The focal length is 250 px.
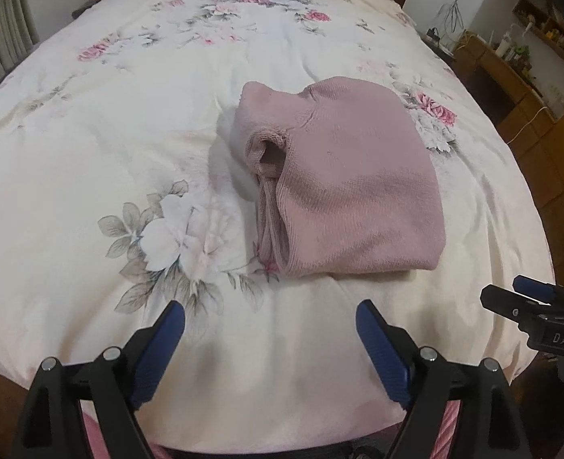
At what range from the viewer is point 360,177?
21.8 cm

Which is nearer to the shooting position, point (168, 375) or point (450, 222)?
point (168, 375)

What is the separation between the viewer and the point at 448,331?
0.791 ft

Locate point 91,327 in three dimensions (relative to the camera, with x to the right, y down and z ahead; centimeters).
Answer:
(-17.2, 8.8, 16.2)

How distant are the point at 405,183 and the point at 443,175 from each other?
0.201 meters

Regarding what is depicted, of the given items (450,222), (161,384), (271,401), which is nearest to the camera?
(161,384)

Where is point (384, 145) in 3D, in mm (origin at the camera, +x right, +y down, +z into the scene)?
(109, -89, 237)

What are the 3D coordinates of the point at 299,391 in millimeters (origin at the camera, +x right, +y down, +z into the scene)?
(18, 149, 193)

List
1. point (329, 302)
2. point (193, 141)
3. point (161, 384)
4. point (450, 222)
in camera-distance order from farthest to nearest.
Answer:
point (450, 222), point (193, 141), point (329, 302), point (161, 384)

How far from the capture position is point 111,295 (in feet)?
0.584

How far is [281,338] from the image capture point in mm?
207

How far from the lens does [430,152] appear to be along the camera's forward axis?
0.373 m

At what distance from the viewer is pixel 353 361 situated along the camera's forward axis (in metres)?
0.210

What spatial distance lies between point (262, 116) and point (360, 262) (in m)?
0.164

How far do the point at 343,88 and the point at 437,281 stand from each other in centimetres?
27.5

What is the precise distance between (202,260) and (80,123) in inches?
11.50

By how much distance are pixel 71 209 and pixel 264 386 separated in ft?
0.892

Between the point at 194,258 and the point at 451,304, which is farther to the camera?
the point at 451,304

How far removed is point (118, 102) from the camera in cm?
28.0

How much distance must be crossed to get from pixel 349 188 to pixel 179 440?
0.925 feet

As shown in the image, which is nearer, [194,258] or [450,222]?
[194,258]

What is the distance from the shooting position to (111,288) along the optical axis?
180 mm

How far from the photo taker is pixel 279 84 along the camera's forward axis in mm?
383
